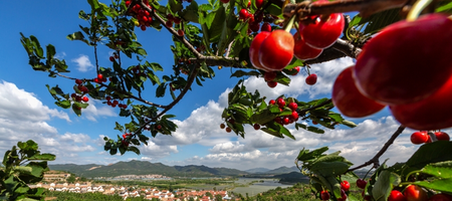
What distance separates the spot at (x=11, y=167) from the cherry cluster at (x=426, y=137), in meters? Around 0.62 meters
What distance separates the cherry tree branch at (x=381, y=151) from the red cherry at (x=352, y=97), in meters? Around 0.26 meters
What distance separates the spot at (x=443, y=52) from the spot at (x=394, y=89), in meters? Around 0.02 meters
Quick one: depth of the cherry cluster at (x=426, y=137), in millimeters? Around 271 millimeters
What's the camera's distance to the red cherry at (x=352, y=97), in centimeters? Around 12 centimeters
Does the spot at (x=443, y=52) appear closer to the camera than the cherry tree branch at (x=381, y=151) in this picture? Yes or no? Yes
